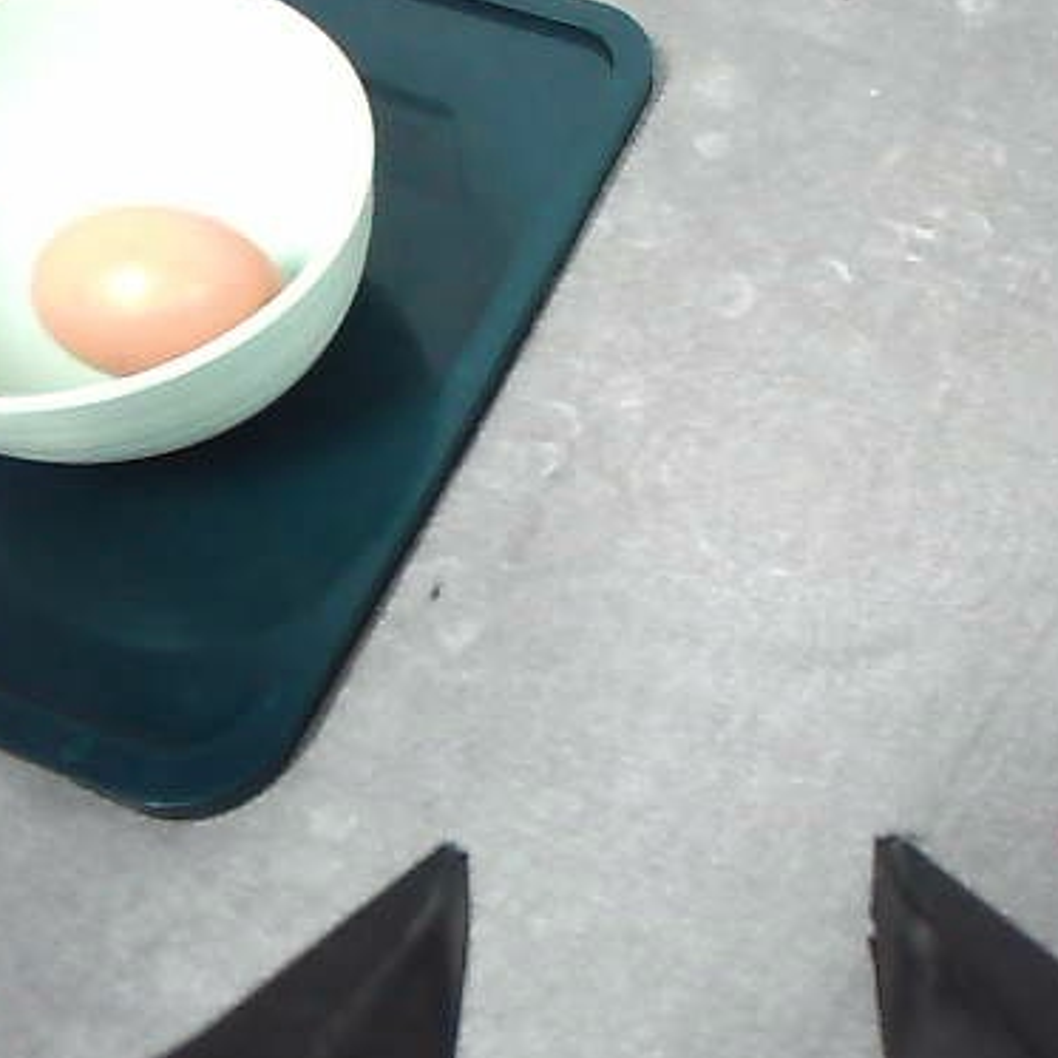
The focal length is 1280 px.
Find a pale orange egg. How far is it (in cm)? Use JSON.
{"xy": [137, 282], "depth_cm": 30.7}
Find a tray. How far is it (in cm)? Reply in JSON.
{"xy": [143, 628], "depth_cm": 30.1}
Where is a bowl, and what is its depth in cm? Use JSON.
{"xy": [55, 97], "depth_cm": 32.8}
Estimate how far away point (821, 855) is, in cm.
28.2
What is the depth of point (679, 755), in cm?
29.2
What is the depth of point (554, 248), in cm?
35.1
